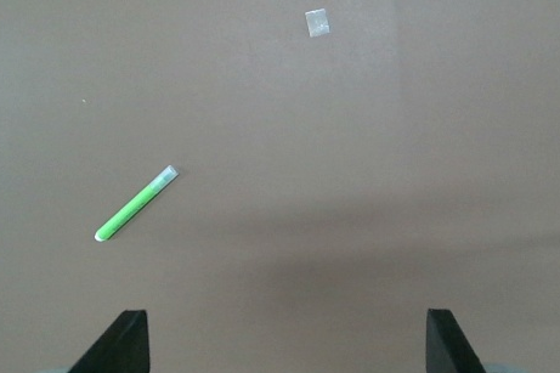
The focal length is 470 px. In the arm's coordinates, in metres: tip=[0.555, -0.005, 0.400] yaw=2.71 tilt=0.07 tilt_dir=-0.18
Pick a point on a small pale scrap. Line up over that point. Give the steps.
Small pale scrap: at (318, 26)
Spot straight below the gripper: (331, 156)
Error right in the picture ≈ -0.012 m
Error up in the picture ≈ 0.157 m
Picture right, in the arm's axes = (cos(yaw), sin(yaw)) = (cos(2.71), sin(2.71)) = (-0.908, 0.418)
Picture up, in the arm's axes = (-sin(yaw), cos(yaw)) = (-0.418, -0.908)
Move = error right · picture right + error up · picture up = -0.012 · (-0.908, 0.418) + 0.157 · (-0.418, -0.908) = (-0.055, -0.148) m
New position = tip + move = (0.555, -0.005) + (-0.055, -0.148) = (0.500, -0.153) m
Distance to move = √((-0.055)² + (-0.148)²) = 0.158 m
Lined up already (within 0.02 m)? 0.158 ≥ 0.02, so no
